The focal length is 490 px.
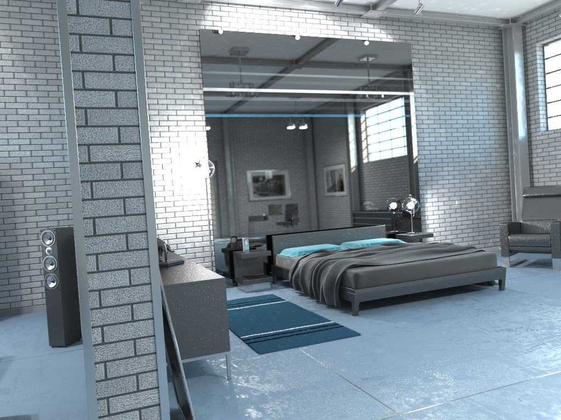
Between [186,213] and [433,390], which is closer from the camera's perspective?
[433,390]

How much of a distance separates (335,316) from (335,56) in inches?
164

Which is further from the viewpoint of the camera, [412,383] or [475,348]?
[475,348]

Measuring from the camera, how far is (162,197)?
643 centimetres

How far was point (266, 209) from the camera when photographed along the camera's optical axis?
681 cm

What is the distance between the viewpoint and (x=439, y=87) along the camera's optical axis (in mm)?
8108

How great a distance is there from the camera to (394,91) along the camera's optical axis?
24.9 feet

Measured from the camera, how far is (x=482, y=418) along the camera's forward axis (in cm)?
246

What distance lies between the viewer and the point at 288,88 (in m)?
6.93

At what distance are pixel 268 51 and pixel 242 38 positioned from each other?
1.32ft

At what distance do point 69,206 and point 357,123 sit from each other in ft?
13.8

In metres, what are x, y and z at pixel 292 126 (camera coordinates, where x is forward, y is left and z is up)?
(6.96, -0.18, 1.20)

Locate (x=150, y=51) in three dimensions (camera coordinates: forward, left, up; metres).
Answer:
(6.37, 1.71, 2.08)

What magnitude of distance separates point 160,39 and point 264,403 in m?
5.16

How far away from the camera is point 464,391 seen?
280 cm

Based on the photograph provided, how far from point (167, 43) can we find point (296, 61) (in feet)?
5.93

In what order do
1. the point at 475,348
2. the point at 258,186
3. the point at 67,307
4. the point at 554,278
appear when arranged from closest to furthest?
the point at 475,348, the point at 67,307, the point at 554,278, the point at 258,186

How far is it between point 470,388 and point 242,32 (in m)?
5.44

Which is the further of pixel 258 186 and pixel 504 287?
pixel 258 186

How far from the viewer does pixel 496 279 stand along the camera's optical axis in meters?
5.29

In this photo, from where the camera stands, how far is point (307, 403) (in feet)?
9.10

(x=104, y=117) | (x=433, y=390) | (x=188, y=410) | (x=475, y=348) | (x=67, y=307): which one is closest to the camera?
(x=104, y=117)

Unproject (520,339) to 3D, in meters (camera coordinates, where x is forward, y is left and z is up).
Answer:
(3.66, -1.81, -0.98)
